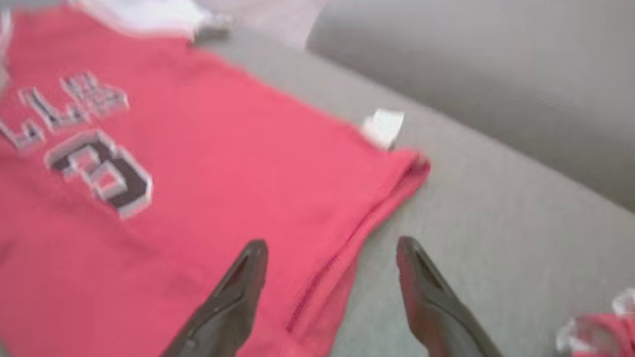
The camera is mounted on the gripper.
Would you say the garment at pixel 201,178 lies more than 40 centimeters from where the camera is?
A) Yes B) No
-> B
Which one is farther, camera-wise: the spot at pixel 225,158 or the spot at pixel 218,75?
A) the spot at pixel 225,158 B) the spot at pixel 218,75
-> B
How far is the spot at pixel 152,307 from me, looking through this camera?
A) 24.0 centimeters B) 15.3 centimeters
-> B
